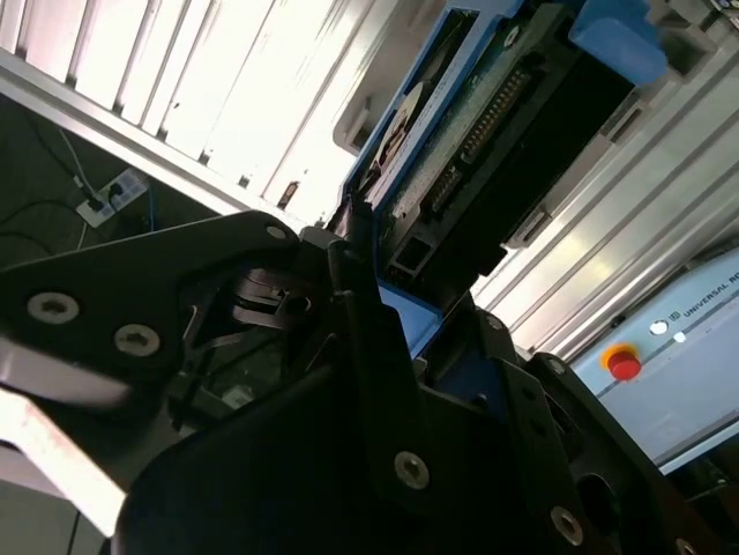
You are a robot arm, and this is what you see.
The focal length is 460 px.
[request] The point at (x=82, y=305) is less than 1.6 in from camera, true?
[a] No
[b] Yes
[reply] a
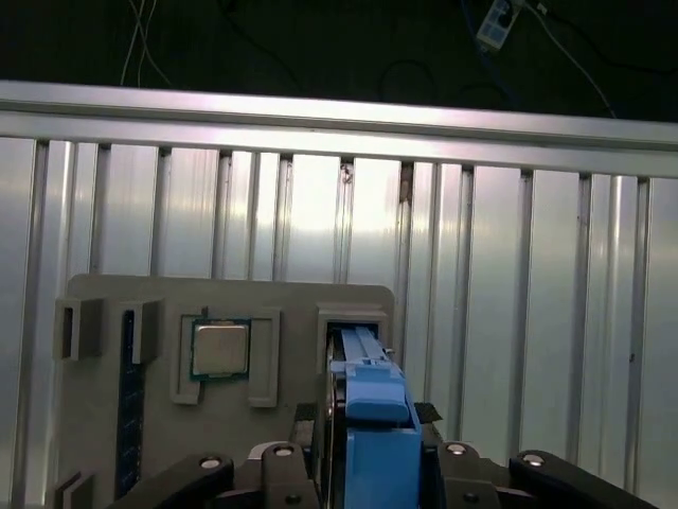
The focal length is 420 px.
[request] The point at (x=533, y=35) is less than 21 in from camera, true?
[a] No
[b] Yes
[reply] a
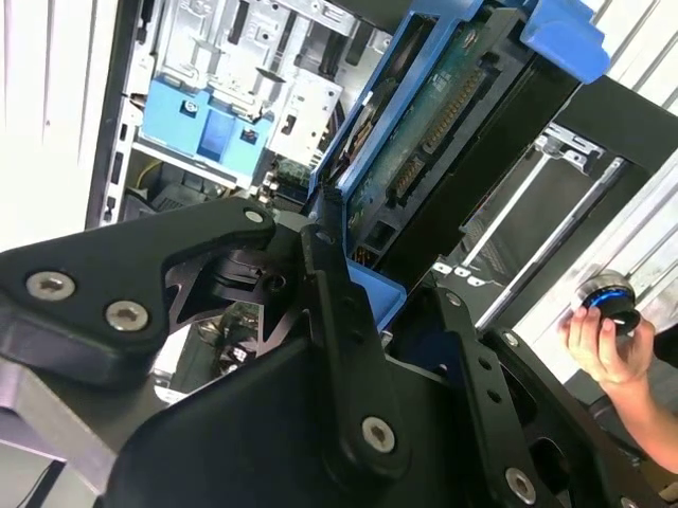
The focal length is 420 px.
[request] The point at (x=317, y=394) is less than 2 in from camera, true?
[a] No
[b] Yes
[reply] a
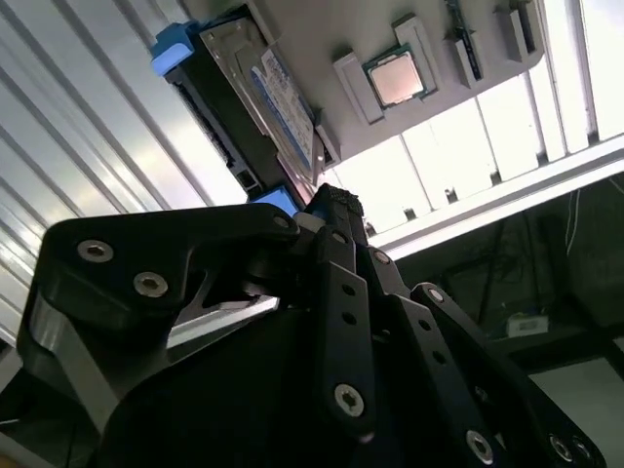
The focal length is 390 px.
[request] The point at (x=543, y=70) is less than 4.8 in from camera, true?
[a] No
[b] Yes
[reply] a
